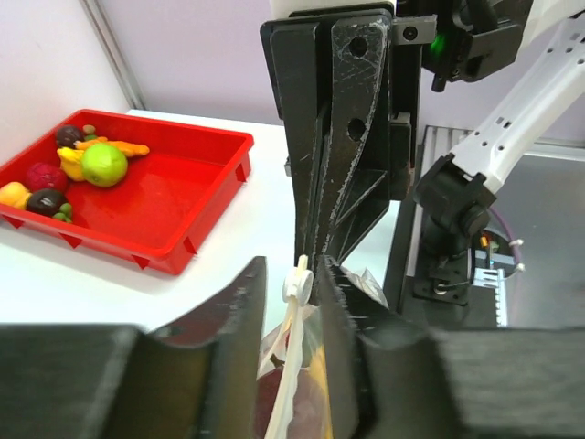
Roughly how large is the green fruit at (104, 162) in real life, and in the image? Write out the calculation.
Actual size ≈ 7.9 cm
Endpoints: (94, 184), (113, 147)
Size in the image = sqrt((113 - 94)^2 + (184 - 147)^2) = 42 px
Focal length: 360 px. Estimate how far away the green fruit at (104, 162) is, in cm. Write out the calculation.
Distance = focal length * actual size / size in the image = 360 * 7.9 / 42 = 67.7 cm
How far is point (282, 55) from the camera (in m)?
0.161
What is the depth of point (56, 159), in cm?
72.7
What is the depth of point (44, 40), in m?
0.694
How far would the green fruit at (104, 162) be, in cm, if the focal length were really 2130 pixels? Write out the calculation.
Distance = focal length * actual size / size in the image = 2130 * 7.9 / 42 = 400.6 cm
